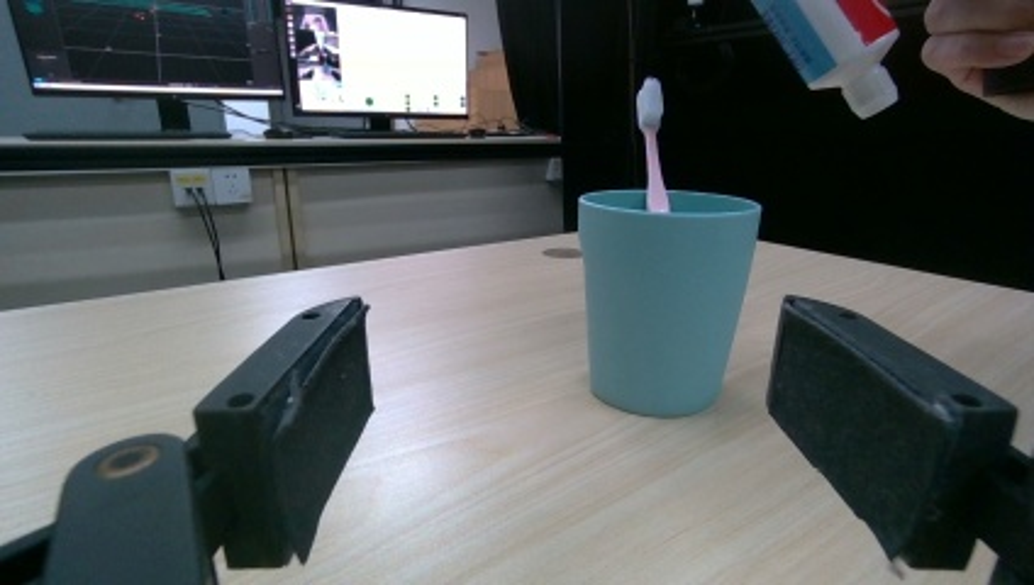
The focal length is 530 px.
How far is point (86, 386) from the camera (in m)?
0.284
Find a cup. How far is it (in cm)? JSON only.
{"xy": [666, 298], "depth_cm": 23.4}
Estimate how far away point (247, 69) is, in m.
1.546
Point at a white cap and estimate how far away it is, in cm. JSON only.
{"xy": [869, 86], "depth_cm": 23.3}
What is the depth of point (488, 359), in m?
0.321
